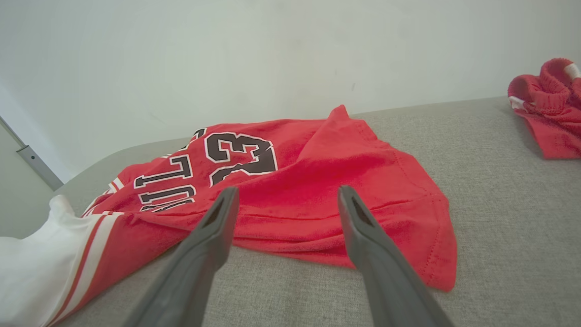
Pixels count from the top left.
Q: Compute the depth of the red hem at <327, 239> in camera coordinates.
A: approximately 16.9 centimeters
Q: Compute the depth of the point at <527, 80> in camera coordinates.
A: approximately 23.9 centimeters
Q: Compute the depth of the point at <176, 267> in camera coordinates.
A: approximately 6.8 centimeters
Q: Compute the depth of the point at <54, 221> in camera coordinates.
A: approximately 21.5 centimeters
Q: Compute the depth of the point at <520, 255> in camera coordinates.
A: approximately 14.0 centimeters
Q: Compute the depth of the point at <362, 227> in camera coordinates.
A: approximately 8.6 centimeters
